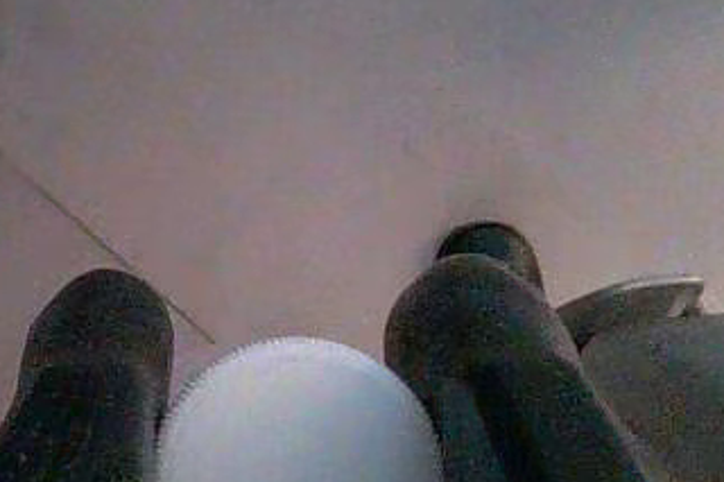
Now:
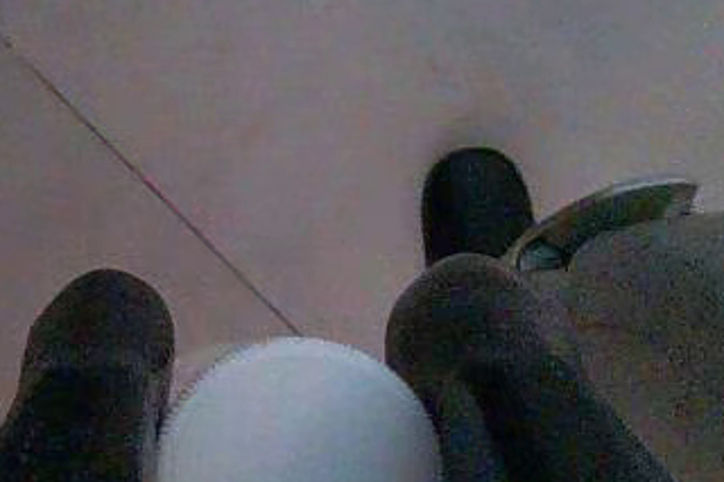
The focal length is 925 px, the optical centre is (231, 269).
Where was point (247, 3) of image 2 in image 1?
[228, 105]
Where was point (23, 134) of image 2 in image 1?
[22, 242]
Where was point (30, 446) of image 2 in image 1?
on the gripper
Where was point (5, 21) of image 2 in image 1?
out of view
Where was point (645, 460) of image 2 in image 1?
on the gripper
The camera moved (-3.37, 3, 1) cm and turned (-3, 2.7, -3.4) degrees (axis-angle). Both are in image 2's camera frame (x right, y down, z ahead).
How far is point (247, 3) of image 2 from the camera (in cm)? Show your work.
Same point in image 1: (228, 105)
Lens distortion: small
Without the rotation = (228, 105) rotated by (3, -2.7, 3.4) degrees = (195, 53)
Parallax in x = 195 - 247 = -52 px
Pixels from centre = 195 - 231 = -36 px
Depth = (focal length × move right - pixels from centre × move ahead) / parallax = (925 × (-3.37) - (-36) × 1) / (-52) = (-3117.25 - (-36)) / (-52) = -3081.25 / (-52) = 59.3 cm
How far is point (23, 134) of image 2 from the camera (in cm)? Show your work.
Same point in image 1: (22, 242)
Lens distortion: small
Without the rotation = (22, 242) rotated by (3, -2.7, 3.4) degrees = (-22, 179)
Parallax in x = -22 - 23 = -45 px
Pixels from centre = -22 - 231 = -253 px
Depth = (focal length × move right - pixels from centre × move ahead) / parallax = (925 × (-3.37) - (-253) × 1) / (-45) = (-3117.25 - (-253)) / (-45) = -2864.25 / (-45) = 63.6 cm
